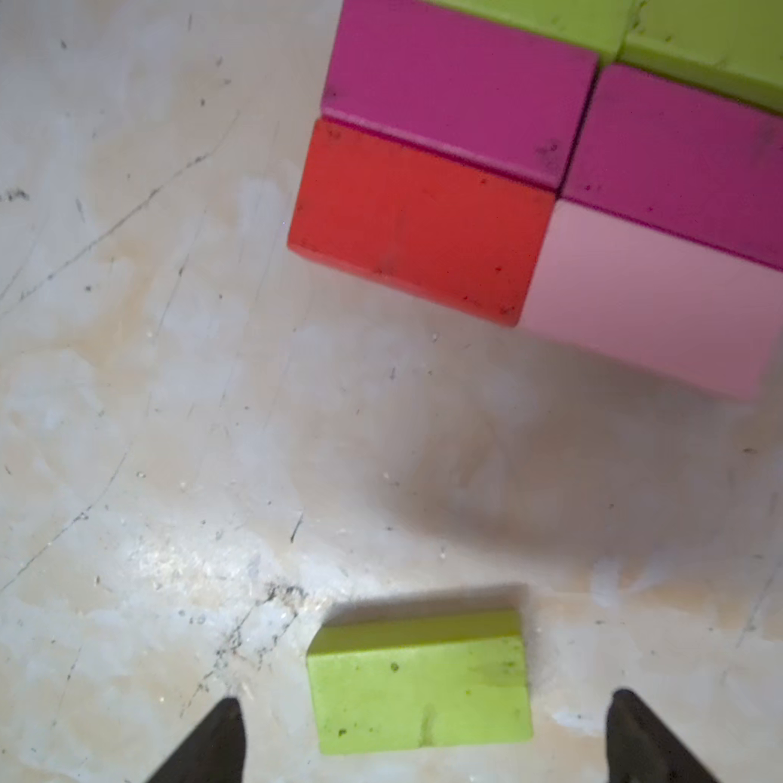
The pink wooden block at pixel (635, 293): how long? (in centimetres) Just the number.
5.9
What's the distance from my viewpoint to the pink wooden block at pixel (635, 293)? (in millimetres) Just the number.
123
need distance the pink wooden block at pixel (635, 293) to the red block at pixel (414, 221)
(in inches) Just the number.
2.2
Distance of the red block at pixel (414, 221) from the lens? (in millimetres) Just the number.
124
